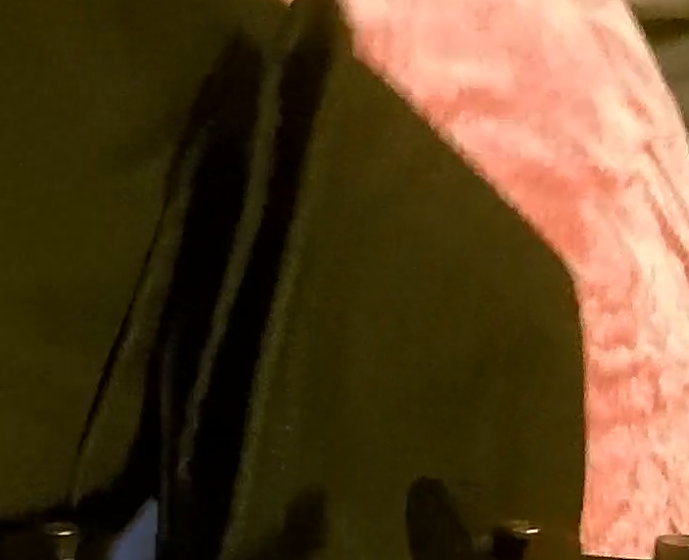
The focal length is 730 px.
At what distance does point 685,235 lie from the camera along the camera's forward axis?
2.377 feet

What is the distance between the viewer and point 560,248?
404 millimetres

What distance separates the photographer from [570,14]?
0.50 meters

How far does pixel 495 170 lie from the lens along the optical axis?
346 mm

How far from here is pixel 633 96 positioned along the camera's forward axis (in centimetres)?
64.5
